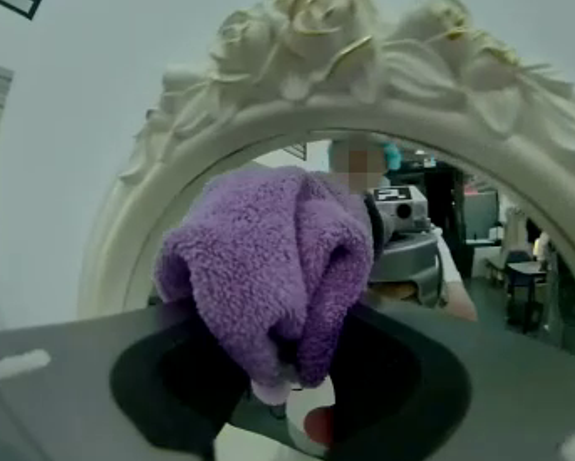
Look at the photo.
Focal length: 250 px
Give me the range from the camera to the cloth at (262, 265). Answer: 6.8 cm
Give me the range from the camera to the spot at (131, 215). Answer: 20.0 cm
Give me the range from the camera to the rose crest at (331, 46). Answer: 9.8 cm
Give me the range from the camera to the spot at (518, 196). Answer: 10.5 cm
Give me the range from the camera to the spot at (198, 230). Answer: 7.1 cm
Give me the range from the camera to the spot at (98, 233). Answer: 21.8 cm
